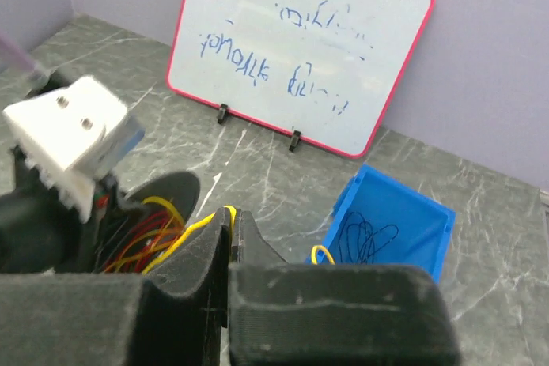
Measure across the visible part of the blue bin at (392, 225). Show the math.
Physical span ≈ 16.6 cm
Opposite edges: (334, 209), (448, 240)
Apparent span = √((448 − 334)² + (240 − 209)²) = 118 px
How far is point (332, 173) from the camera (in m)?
0.66
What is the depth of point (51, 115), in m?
0.17
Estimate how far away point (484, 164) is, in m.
0.72
